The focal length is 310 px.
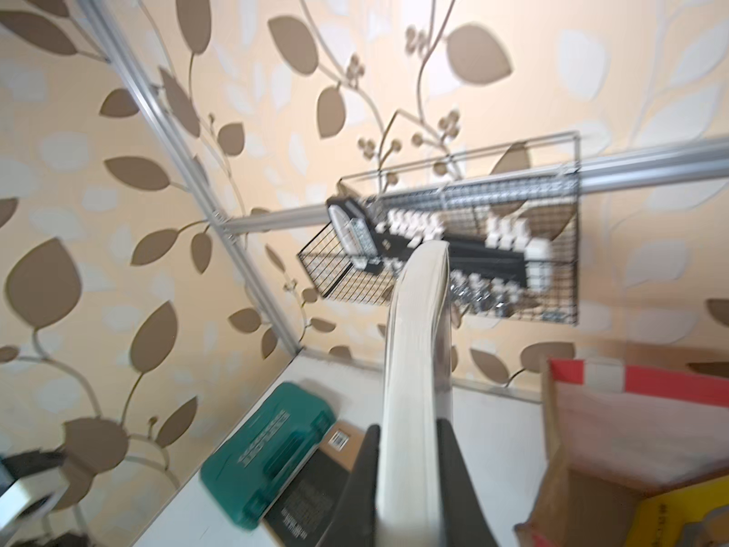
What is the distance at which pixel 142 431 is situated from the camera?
2.496 ft

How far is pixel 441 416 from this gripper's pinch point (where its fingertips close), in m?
0.016

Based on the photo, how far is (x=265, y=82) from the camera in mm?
567

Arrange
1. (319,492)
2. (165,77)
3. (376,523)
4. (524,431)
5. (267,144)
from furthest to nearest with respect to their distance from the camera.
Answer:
(165,77) → (267,144) → (319,492) → (524,431) → (376,523)

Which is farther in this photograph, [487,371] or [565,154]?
[487,371]

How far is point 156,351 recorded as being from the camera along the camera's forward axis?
77.6 centimetres

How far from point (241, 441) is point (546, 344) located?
68.7 cm

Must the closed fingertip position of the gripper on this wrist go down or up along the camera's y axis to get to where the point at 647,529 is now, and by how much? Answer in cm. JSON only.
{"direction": "down", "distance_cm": 25.4}

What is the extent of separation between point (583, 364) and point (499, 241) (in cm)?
18.6

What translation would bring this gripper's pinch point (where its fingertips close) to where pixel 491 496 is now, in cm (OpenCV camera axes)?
(19.3, 28.5, 38.1)

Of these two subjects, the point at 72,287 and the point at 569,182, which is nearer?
the point at 569,182

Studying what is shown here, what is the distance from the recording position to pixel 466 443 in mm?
561

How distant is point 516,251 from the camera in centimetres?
28.8

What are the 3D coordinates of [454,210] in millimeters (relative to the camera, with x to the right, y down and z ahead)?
(147, -95, 476)

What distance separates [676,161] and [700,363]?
300 mm

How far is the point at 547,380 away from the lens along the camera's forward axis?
1.155 ft

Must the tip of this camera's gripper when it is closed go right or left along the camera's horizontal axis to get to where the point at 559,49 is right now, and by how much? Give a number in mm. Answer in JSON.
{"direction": "right", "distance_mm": 205}

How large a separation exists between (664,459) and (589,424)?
85mm

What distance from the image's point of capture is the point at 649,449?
34.6 cm

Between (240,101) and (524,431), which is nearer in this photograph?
(524,431)

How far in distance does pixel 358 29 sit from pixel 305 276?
540mm

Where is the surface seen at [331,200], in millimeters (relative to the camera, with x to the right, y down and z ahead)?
(-47, -102, 465)

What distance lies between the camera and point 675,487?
353 millimetres

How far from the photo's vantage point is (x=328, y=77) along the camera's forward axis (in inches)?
19.41

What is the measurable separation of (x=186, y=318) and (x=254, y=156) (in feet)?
1.364

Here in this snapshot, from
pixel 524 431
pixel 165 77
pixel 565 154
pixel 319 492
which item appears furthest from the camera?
pixel 165 77

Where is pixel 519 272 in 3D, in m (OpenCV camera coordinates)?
(0.161, -0.001, 0.299)
